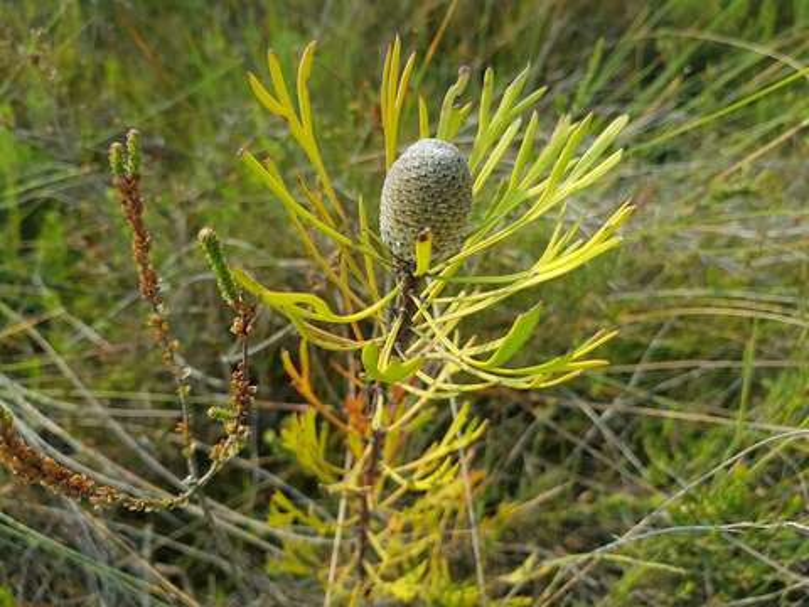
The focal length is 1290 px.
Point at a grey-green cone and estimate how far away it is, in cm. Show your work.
Pixel: (427, 199)
Edge pixels: (412, 260), (440, 140)
Span in pixels = sqrt((440 - 412)^2 + (260 - 140)^2) = 123 px
Physical span ≈ 2.7 cm
Distance from the camera = focal length * physical span / span in pixels = 1290 * 2.7 / 123 = 28.3 cm
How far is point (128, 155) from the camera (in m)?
0.293
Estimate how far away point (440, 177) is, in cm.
28.0
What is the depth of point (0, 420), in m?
0.279
